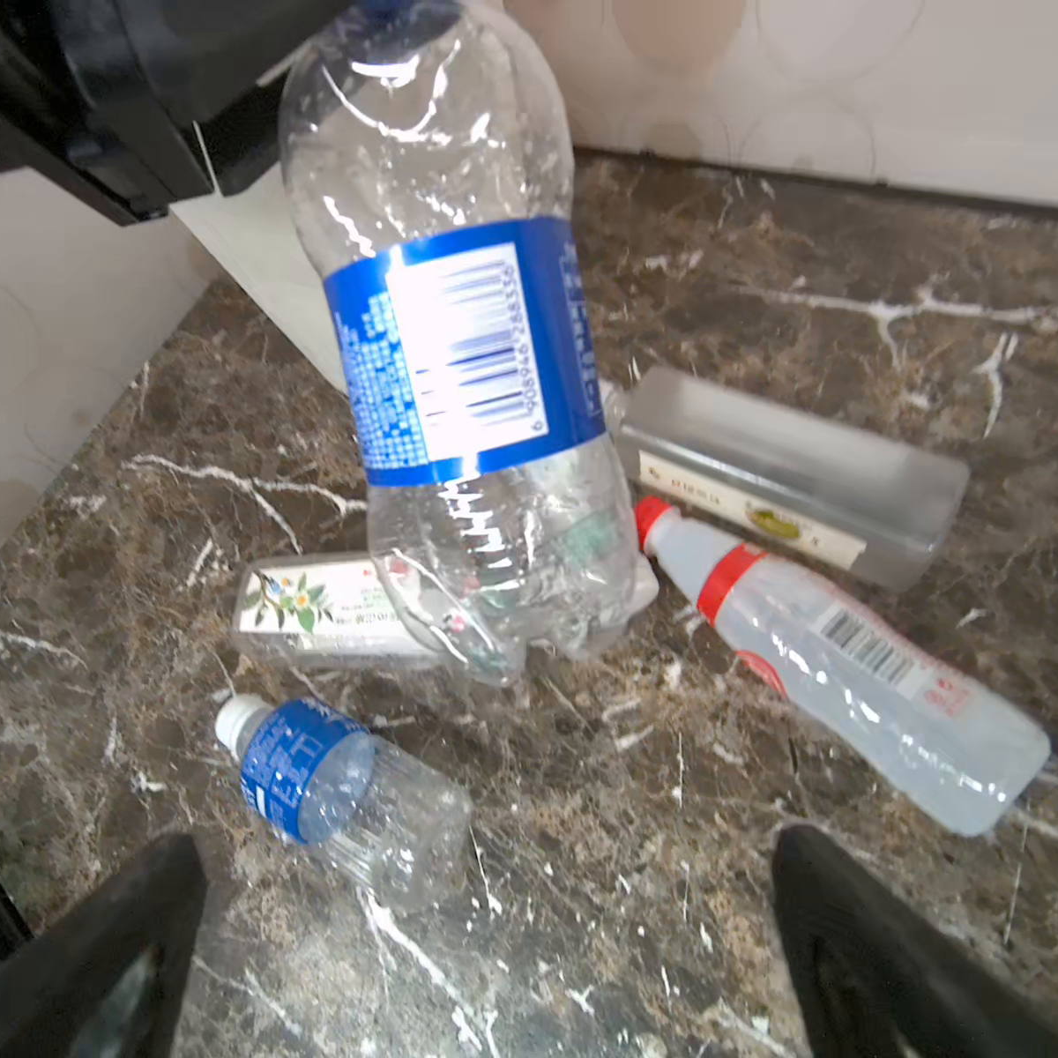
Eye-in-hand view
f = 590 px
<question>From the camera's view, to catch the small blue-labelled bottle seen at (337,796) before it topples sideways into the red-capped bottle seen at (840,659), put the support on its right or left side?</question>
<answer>right</answer>
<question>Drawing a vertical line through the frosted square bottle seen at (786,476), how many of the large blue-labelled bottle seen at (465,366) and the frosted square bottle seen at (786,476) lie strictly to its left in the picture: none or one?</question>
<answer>one</answer>
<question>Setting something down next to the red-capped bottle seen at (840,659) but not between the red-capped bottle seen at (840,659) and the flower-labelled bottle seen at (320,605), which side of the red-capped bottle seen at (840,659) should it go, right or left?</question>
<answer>right</answer>
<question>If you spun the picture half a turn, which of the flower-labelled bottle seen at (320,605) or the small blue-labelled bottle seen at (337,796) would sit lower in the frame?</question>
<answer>the flower-labelled bottle</answer>
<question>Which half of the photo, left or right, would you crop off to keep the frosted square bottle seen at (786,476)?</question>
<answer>left</answer>
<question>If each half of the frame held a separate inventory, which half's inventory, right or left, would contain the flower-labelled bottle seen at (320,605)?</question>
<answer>left</answer>
